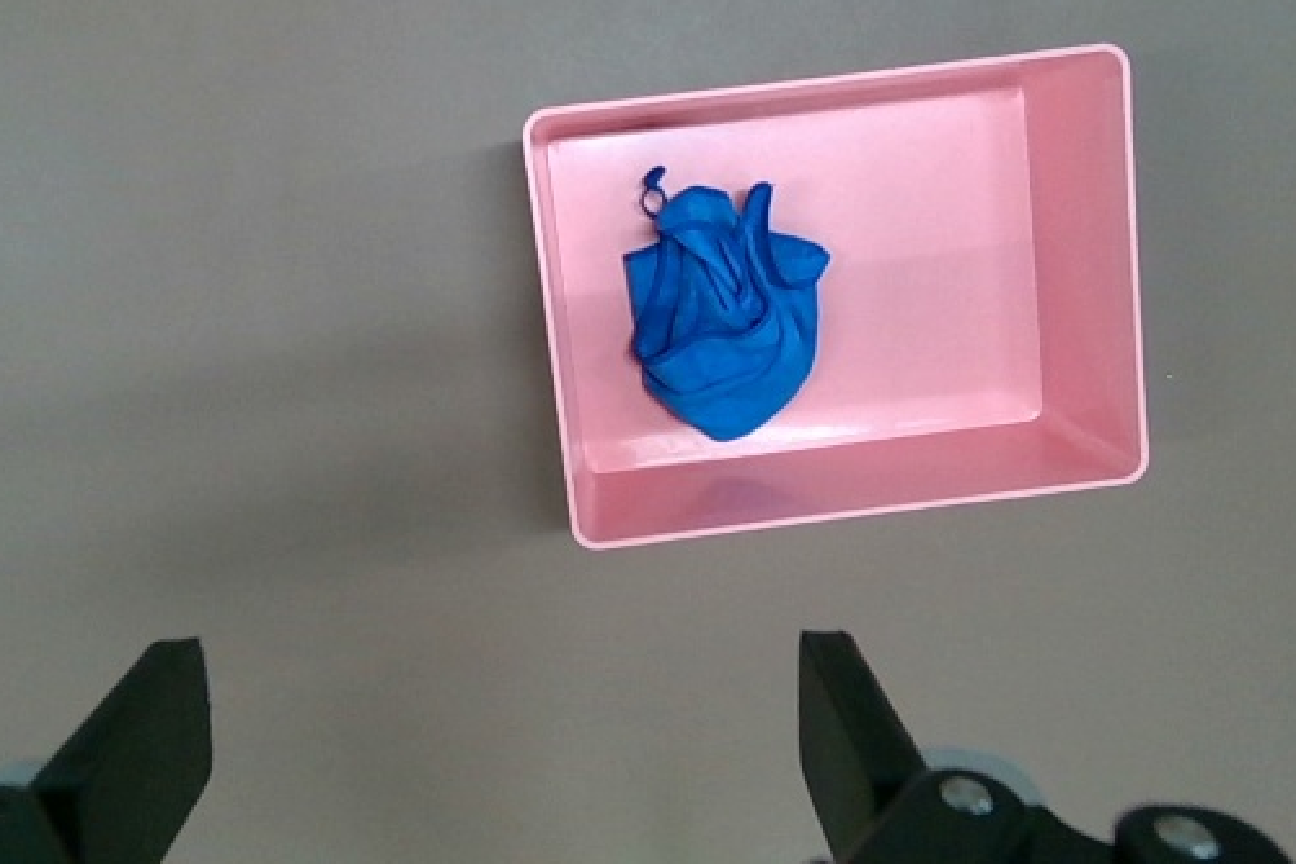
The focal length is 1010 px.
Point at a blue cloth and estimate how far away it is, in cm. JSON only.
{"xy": [728, 327], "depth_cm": 60.1}
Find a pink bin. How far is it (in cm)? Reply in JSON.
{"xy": [849, 505], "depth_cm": 56.9}
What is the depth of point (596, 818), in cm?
68.1
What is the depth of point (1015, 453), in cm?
60.9
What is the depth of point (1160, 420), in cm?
64.7
